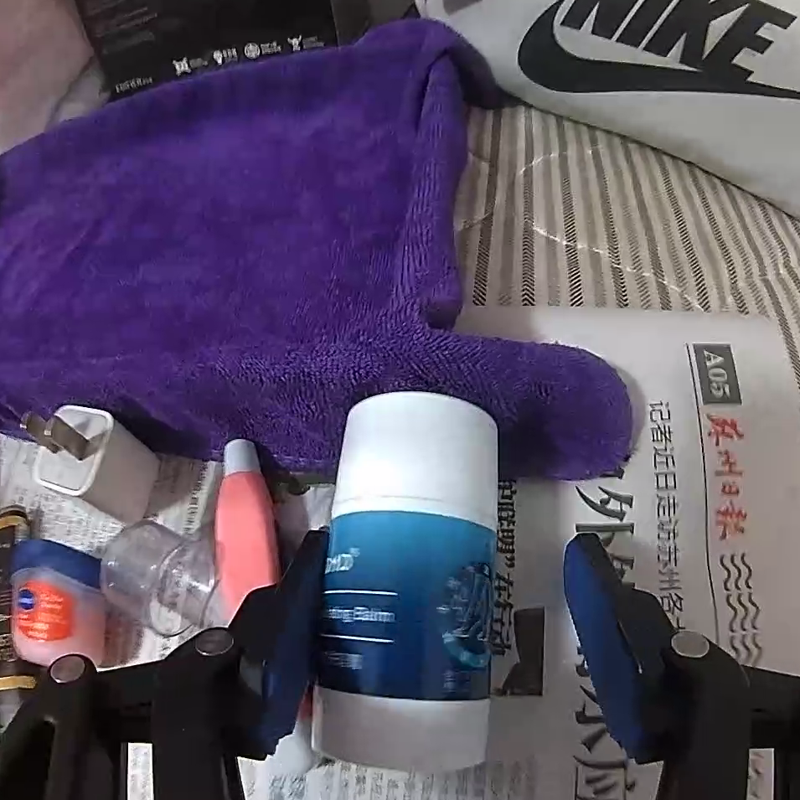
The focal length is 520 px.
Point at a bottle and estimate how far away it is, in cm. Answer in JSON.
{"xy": [408, 562], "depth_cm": 9.1}
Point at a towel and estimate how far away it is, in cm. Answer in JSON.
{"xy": [190, 260], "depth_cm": 18.3}
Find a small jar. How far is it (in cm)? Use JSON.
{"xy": [52, 610], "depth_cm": 10.0}
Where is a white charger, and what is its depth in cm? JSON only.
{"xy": [100, 458], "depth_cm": 11.5}
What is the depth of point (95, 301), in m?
0.176
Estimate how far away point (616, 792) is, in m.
0.092
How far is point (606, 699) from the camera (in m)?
0.074
